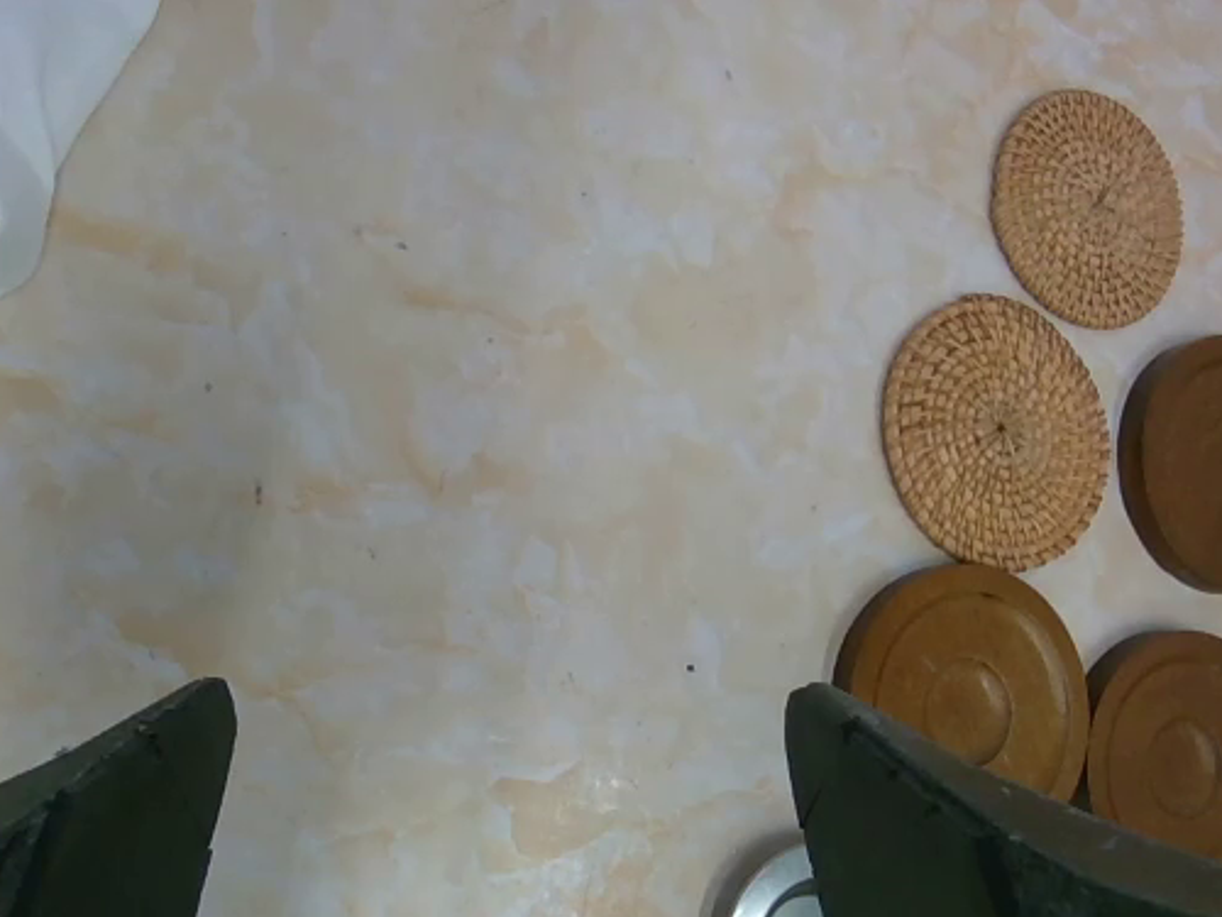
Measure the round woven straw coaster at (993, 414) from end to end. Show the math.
True size: about 10.5 cm
Edges: (934, 313), (1055, 556)
Size in pixels = sqrt((1055 - 934)^2 + (556 - 313)^2) = 271 px
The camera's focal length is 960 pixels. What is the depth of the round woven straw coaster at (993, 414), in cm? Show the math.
Depth = focal length * true size / size in pixels = 960 * 10.5 / 271 = 37.2 cm
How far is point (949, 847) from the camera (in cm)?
9.4
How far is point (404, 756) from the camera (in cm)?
29.1
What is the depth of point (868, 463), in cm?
35.0
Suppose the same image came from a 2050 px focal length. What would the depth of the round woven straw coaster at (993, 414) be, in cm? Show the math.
Depth = focal length * true size / size in pixels = 2050 * 10.5 / 271 = 79.4 cm
